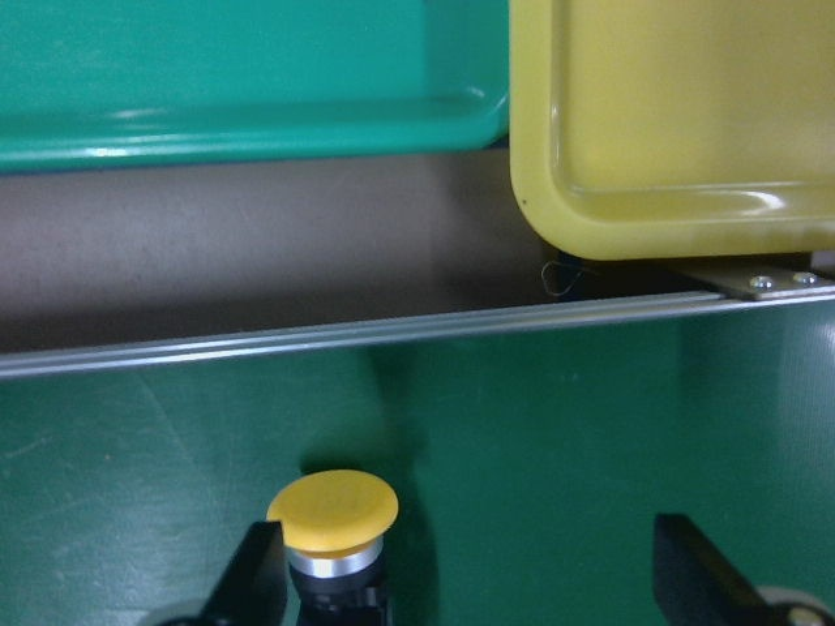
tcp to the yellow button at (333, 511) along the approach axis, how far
31 mm
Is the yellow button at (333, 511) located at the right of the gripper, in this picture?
no
